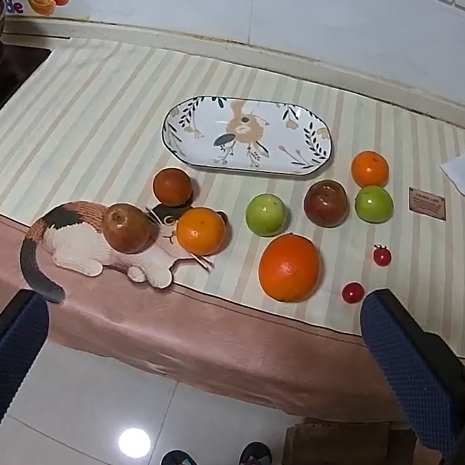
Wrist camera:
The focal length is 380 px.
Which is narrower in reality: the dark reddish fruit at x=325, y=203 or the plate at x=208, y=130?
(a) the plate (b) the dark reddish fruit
b
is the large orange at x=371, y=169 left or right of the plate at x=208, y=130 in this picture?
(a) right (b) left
a
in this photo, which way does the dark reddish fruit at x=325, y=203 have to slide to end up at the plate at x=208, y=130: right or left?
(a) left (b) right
a
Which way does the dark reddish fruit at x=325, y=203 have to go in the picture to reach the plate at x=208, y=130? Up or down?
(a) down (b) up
b
